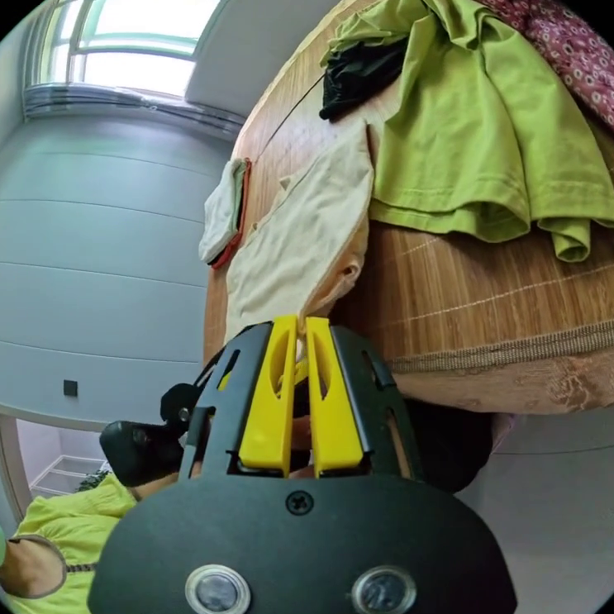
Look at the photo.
Operator: Is the surface at [471, 280] nearer to the point the photo was taken from than the surface at [406, 240]? Answer in JSON.
Robot: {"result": true}
Operator: Is the surface at [150, 301] nearer to the point the photo was taken from than the surface at [465, 354]? Answer in JSON.
Robot: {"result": false}
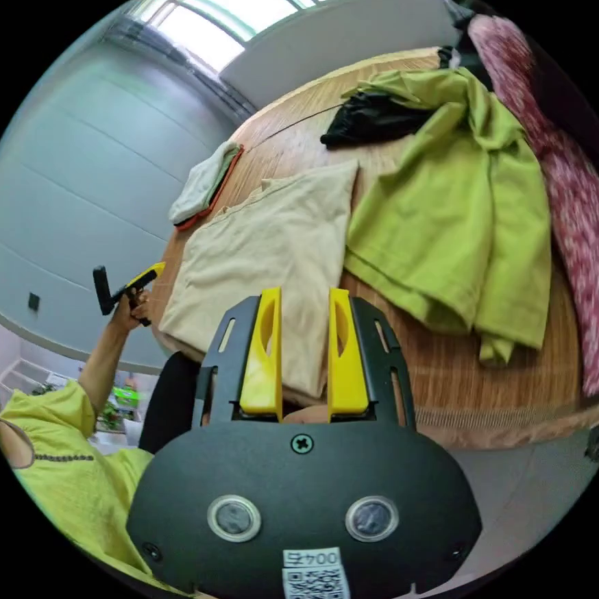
Operator: Is the surface at [453, 223] nearer to the point the photo was taken from than the surface at [198, 299]? Answer in JSON.
Robot: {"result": true}
Operator: Is the surface at [200, 266] nearer to the point the photo was taken from than the surface at [475, 346]? Answer in JSON.
Robot: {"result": false}
